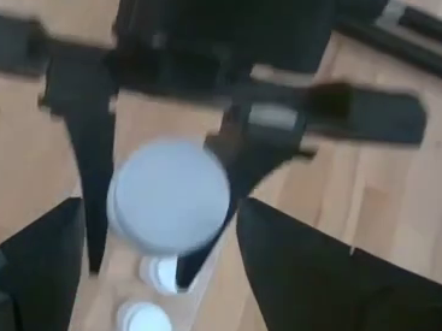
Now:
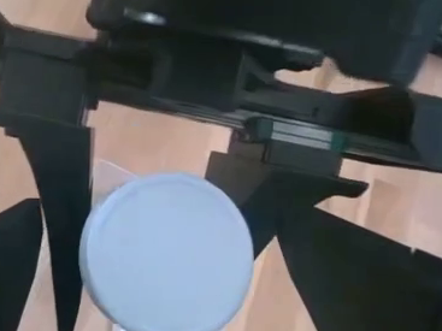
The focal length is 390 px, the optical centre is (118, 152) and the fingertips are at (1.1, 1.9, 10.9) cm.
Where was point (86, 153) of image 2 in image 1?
[111, 132]
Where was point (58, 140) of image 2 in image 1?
[91, 120]
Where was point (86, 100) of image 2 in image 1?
[110, 91]
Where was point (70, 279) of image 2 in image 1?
[98, 230]
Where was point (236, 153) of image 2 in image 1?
[225, 130]
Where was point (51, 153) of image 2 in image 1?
[86, 131]
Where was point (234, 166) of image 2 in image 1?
[223, 141]
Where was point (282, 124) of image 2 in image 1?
[258, 107]
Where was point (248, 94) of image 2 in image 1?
[232, 86]
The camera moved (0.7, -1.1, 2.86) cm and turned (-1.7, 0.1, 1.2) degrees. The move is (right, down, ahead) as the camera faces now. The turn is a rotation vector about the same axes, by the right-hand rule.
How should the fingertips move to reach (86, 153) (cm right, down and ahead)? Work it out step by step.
Match in image 1: (111, 132)
Lens distortion: small
Corrected for the turn = (111, 132) rotated by (1.7, -0.1, -1.2) degrees = (110, 121)
Parallax in y = 121 - 153 = -32 px
Pixels from centre = 121 - 152 = -31 px
Depth = (focal length * move down - pixels from centre * move ahead) / parallax = (390 * (-1.1) - (-31) * 2.86) / (-32) = (-429 - (-88.66)) / (-32) = -340.34 / (-32) = 10.6 cm
Right of the camera = (x - centre x) * depth / focal length = (86 - 118) * 10.6 / 390 = -0.9 cm
Down from the camera = (y - centre y) * depth / focal length = (153 - 152) * 10.6 / 390 = 0.0 cm
From the fingertips = (right, down, depth) - fingertips = (-0.9, 0.0, 10.6) - (1.1, 1.9, 10.9) = (-2.0, -1.9, -0.3) cm
Between the fingers? no
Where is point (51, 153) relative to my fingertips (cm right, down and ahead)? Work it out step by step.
Match in image 1: (86, 131)
Lens distortion: small
Corrected for the turn = (86, 131) rotated by (1.7, -0.1, -1.2) degrees = (85, 120)
Parallax in x = 85 - 51 = 34 px
Pixels from centre = 85 - 118 = -33 px
Depth = (focal length * move right - pixels from centre * move ahead) / parallax = (390 * 0.7 - (-33) * 2.86) / 34 = (273 - (-94.38)) / 34 = 367.38 / 34 = 10.8 cm
Right of the camera = (x - centre x) * depth / focal length = (51 - 118) * 10.8 / 390 = -1.9 cm
Down from the camera = (y - centre y) * depth / focal length = (153 - 152) * 10.8 / 390 = 0.0 cm
From the fingertips = (right, down, depth) - fingertips = (-1.9, 0.0, 10.8) - (1.1, 1.9, 10.9) = (-3.0, -1.9, -0.1) cm
Between the fingers? maybe
